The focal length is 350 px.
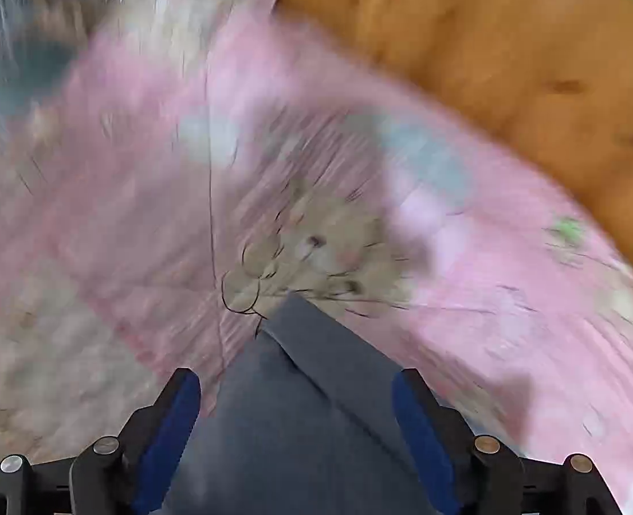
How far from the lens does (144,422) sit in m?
0.074

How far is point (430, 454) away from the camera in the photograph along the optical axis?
0.075 m

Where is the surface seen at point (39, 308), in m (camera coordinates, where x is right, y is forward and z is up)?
(-0.150, 0.147, -0.025)

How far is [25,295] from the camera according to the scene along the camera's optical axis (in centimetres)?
14.7

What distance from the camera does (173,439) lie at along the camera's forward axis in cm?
7.9

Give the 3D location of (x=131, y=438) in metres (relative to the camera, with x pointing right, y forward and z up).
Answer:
(-0.044, 0.068, -0.043)

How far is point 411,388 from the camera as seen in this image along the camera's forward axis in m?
0.093

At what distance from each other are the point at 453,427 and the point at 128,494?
78 mm

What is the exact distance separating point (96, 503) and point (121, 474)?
1.2 centimetres

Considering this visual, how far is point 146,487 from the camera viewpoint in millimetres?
60

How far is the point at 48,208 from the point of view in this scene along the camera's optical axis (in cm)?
17.0

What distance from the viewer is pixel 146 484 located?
0.060 m

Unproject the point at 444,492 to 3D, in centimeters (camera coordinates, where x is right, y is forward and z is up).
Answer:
(3.0, 6.3, -5.2)

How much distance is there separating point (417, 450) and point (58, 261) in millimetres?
194

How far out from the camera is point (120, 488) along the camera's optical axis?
0.179 feet
